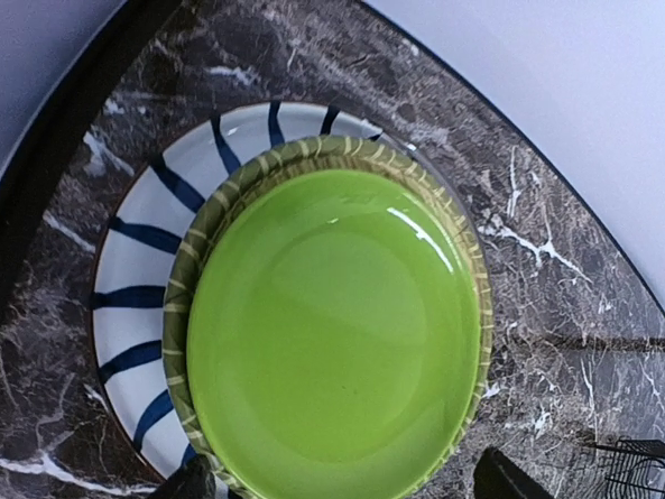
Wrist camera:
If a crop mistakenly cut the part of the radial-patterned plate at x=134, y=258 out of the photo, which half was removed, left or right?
Left.

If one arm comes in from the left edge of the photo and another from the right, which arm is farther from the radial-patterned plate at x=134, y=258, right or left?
Right.

